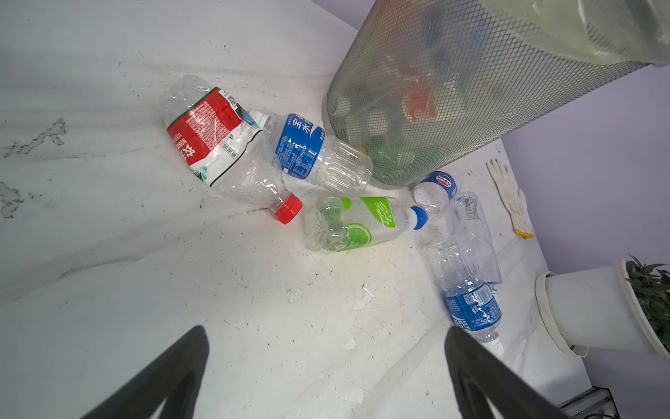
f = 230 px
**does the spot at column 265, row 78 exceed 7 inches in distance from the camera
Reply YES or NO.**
YES

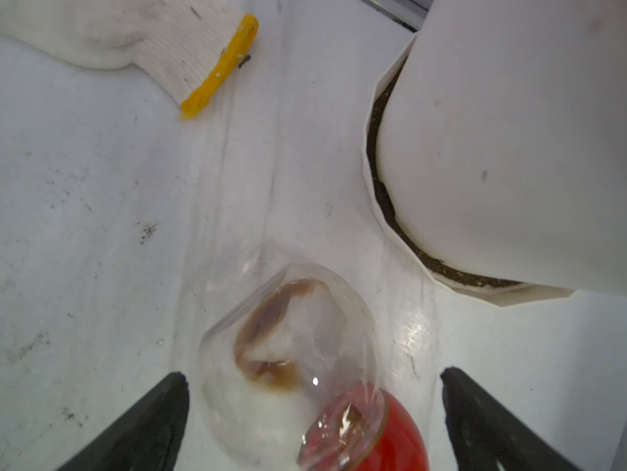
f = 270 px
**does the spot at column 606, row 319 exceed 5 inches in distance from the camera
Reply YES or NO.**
YES

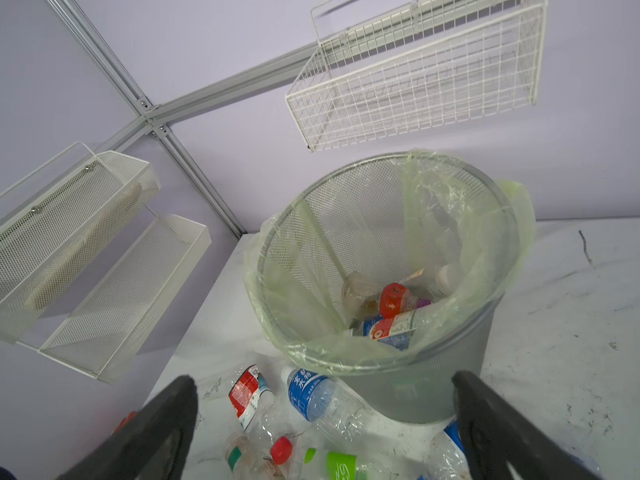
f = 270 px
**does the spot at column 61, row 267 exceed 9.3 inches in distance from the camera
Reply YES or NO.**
YES

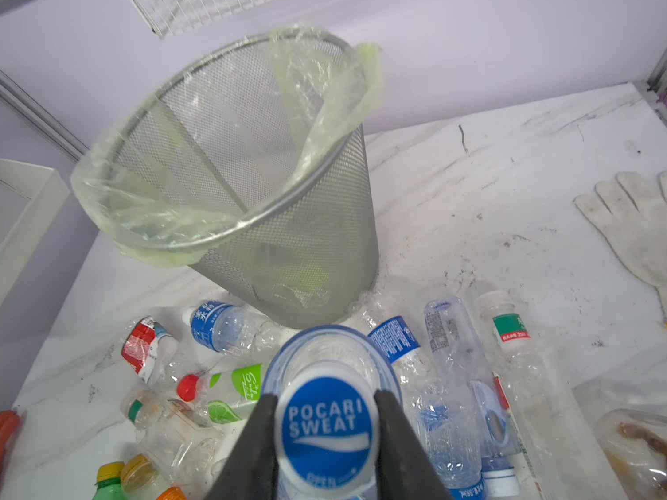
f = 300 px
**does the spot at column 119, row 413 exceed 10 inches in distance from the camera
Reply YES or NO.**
YES

